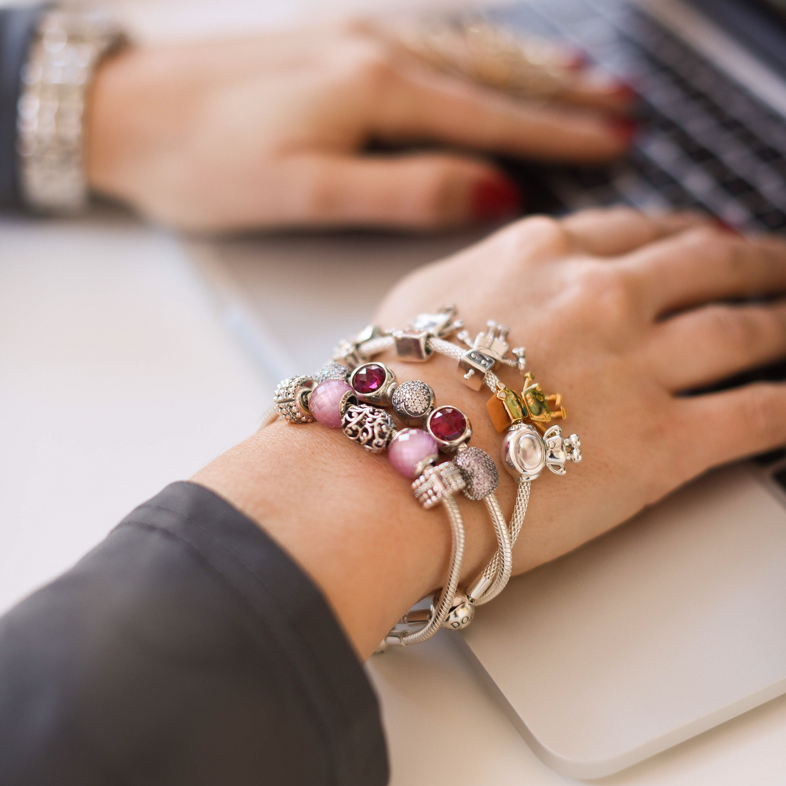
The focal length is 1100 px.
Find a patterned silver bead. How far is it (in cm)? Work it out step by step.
Location: (367, 427)
Endpoints: (344, 412), (390, 440)
Size in pixels = √((390 − 344)² + (440 − 412)²) = 54 px
Actual size ≈ 1.1 cm
Depth = focal length × actual size / size in pixels = 1100 × 1.1 / 54 = 22.4 cm
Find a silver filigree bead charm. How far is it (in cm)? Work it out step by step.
Location: (477, 472)
Endpoints: (466, 447), (487, 496)
Size in pixels = √((487 − 466)² + (496 − 447)²) = 53 px
Actual size ≈ 1.0 cm
Depth = focal length × actual size / size in pixels = 1100 × 1.0 / 53 = 20.8 cm
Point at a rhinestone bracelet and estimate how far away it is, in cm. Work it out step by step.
Location: (59, 106)
Endpoints: (43, 211), (74, 10)
Size in pixels = √((74 − 43)² + (211 − 10)²) = 203 px
Actual size ≈ 5.9 cm
Depth = focal length × actual size / size in pixels = 1100 × 5.9 / 203 = 32.0 cm
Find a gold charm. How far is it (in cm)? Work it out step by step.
Location: (524, 406)
Endpoints: (486, 408), (561, 404)
Size in pixels = √((561 − 486)² + (408 − 404)²) = 75 px
Actual size ≈ 1.6 cm
Depth = focal length × actual size / size in pixels = 1100 × 1.6 / 75 = 23.5 cm
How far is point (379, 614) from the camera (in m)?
0.207
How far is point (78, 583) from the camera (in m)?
0.192
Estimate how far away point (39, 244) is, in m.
0.323
